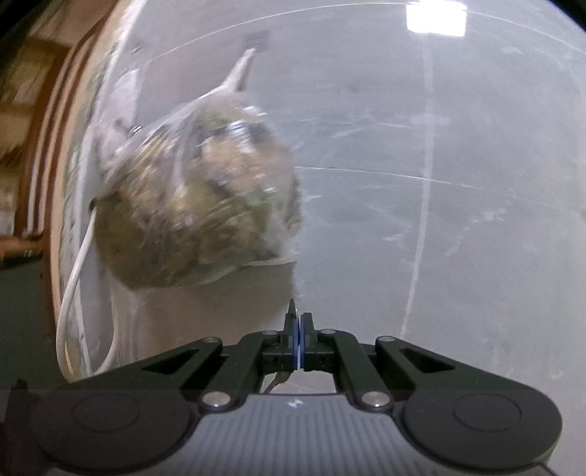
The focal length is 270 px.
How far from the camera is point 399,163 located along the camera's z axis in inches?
11.50

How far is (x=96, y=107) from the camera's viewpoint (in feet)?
1.369

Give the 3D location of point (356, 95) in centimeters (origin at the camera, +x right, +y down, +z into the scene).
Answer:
(7.7, -20.2, 30.4)

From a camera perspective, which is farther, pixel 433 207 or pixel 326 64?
pixel 326 64

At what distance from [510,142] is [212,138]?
1.119 feet

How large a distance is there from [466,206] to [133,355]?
2.240 ft

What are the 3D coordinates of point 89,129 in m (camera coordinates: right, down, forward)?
(-0.454, -0.271, 0.424)

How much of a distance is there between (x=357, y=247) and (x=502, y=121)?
25.3 centimetres

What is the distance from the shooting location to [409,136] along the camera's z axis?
28.4cm

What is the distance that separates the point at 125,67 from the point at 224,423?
2.376 feet

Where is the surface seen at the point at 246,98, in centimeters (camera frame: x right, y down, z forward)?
(-7.5, -23.4, 36.3)

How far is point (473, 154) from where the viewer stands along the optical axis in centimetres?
25.5

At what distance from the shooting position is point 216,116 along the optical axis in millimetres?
249

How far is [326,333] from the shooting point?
9.8 cm

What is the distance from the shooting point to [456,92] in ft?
0.831

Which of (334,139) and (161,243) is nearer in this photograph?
(161,243)

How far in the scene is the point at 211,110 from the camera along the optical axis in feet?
0.830

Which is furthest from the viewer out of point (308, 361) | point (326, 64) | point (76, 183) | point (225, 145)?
point (76, 183)

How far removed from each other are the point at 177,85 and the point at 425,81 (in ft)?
1.437

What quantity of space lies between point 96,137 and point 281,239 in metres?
0.505

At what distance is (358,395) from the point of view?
5.7cm

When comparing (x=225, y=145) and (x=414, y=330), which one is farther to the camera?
(x=414, y=330)

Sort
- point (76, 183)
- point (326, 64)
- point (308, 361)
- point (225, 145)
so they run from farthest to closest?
point (76, 183), point (326, 64), point (225, 145), point (308, 361)
